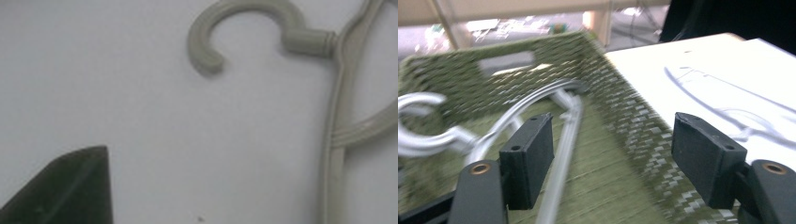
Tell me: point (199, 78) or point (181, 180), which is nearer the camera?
point (181, 180)

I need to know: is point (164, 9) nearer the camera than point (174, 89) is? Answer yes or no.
no

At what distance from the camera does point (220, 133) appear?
22.3 cm

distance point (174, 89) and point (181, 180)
5.6 cm

